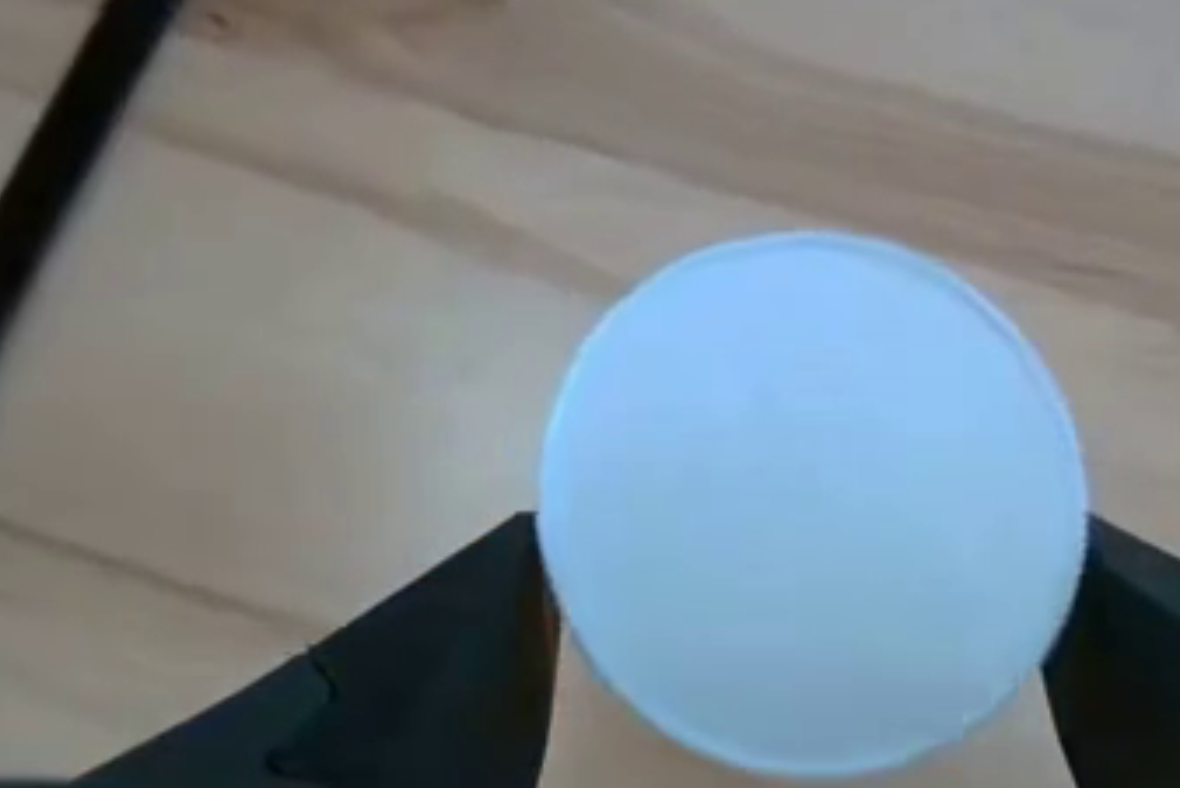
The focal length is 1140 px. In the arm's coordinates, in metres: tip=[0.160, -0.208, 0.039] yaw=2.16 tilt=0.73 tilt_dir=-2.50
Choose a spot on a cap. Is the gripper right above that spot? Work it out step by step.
Cap: pixel (611, 604)
Going straight down, the gripper lands at: (808, 559)
Gap right in the picture: about -0.016 m
Gap up in the picture: about -0.008 m
Picture right, in the arm's axes = (cos(yaw), sin(yaw)) = (cos(2.16), sin(2.16)) = (-0.556, 0.831)
Picture up, in the arm's axes = (-sin(yaw), cos(yaw)) = (-0.831, -0.556)
Move = gap right * picture right + gap up * picture up = -0.016 * (-0.556, 0.831) + (-0.008) * (-0.831, -0.556) = (0.016, -0.009) m
New position = tip + move = (0.160, -0.208) + (0.016, -0.009) = (0.176, -0.217) m
Length of the move = sqrt(0.016^2 + (-0.009)^2) = 0.018 m
Lined up (within 0.02 m)? 0.018 < 0.02, so yes
